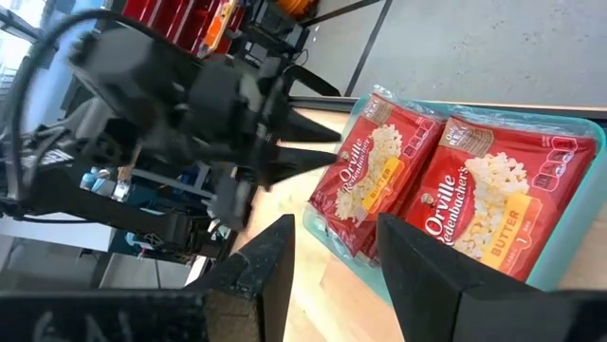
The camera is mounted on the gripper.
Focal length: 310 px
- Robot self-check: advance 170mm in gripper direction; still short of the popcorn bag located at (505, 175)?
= No.
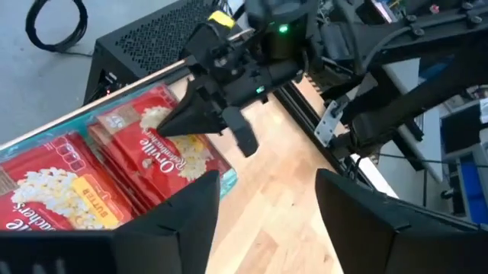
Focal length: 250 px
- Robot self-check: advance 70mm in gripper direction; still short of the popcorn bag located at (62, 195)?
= Yes.
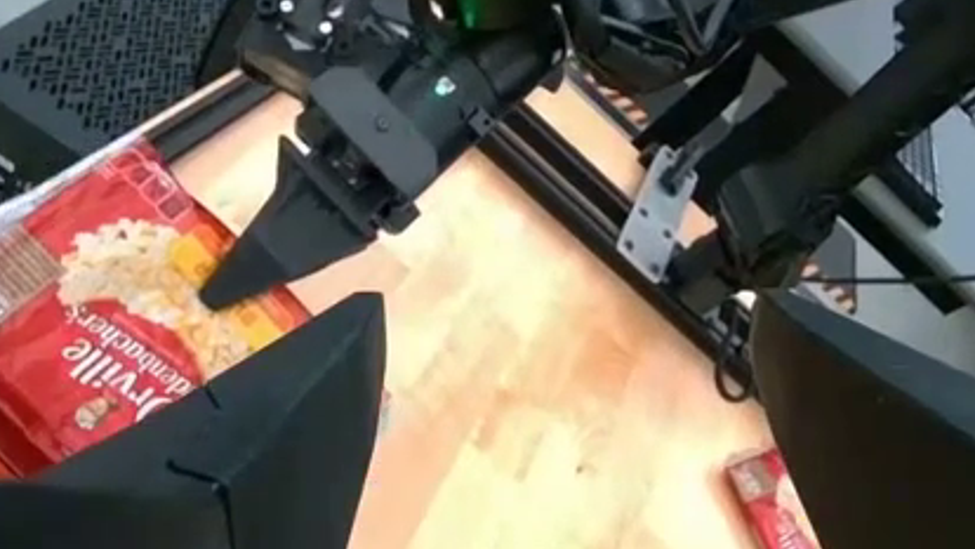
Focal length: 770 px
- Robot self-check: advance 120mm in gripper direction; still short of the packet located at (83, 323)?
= Yes.
